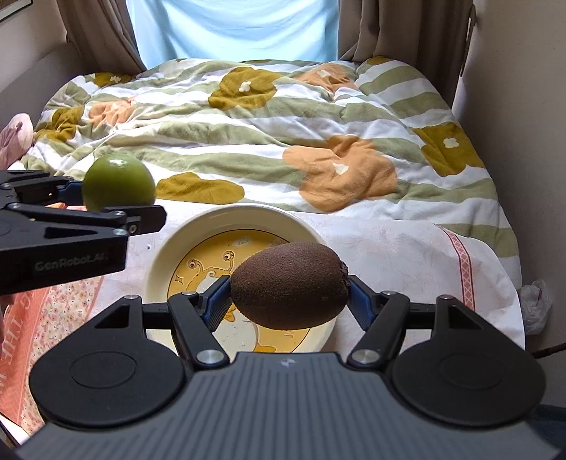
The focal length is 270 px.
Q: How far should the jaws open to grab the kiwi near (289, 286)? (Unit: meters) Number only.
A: 0.057
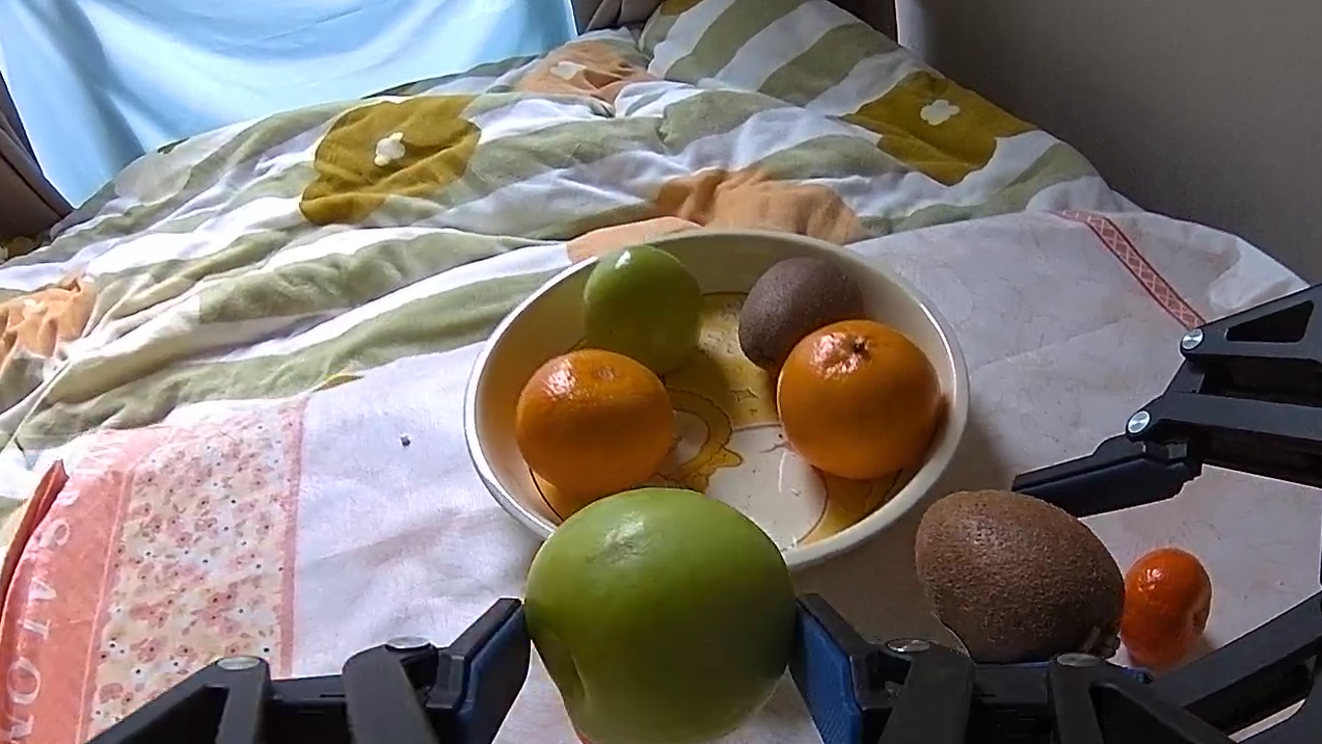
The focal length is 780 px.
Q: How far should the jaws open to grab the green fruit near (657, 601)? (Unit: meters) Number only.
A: 0.049
